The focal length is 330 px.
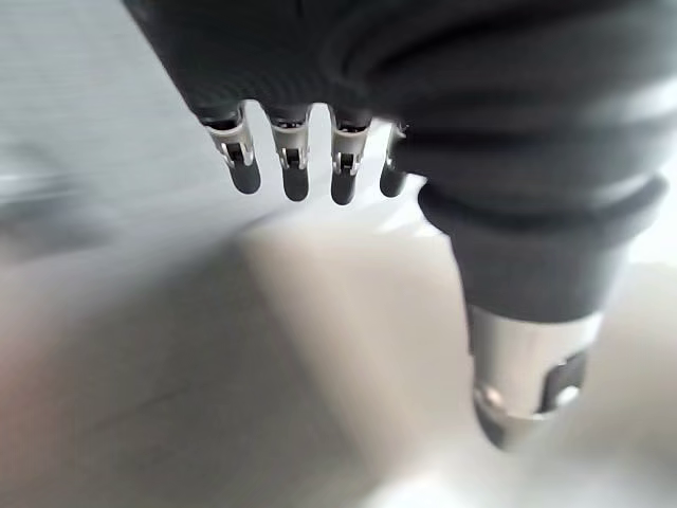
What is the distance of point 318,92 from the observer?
6.2cm

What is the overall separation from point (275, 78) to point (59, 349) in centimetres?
20.0

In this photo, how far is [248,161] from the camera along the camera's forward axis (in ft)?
0.540

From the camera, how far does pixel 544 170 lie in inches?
1.84

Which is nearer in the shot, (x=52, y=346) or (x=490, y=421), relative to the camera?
(x=490, y=421)

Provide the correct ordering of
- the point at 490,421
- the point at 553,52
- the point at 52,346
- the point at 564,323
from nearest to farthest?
the point at 553,52
the point at 564,323
the point at 490,421
the point at 52,346

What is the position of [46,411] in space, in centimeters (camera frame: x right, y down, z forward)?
(-15.6, 7.2, 17.3)

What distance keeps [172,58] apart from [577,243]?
7.7 centimetres

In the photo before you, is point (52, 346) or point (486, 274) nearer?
point (486, 274)

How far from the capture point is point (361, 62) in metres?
0.050

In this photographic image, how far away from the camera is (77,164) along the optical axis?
0.637ft

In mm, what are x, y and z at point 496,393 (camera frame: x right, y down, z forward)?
(35, 28, 78)

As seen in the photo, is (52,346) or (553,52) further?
(52,346)

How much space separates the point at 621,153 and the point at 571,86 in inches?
0.49

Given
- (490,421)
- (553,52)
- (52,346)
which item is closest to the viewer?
(553,52)

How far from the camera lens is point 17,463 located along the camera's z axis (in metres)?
0.163

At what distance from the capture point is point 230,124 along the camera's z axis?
0.137m

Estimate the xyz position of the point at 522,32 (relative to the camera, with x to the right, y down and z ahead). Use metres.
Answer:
(0.020, -0.027, 0.037)

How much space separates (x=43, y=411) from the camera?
0.566 feet

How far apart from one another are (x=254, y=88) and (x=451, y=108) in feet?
0.131

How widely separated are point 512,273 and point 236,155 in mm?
140

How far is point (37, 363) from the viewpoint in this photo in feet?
0.575
